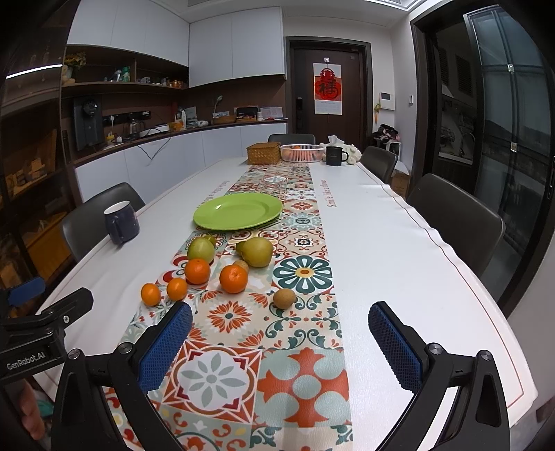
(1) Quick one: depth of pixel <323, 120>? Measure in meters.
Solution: Approximately 2.217 m.
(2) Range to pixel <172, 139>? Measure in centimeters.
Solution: 143.3 cm, roughly.
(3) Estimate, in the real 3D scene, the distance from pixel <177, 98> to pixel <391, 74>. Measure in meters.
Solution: Roughly 2.501 m.
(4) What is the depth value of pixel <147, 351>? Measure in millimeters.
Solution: I'd say 62 mm.
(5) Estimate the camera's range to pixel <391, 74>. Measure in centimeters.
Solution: Close to 164.5 cm.
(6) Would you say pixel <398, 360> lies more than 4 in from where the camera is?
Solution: Nope.
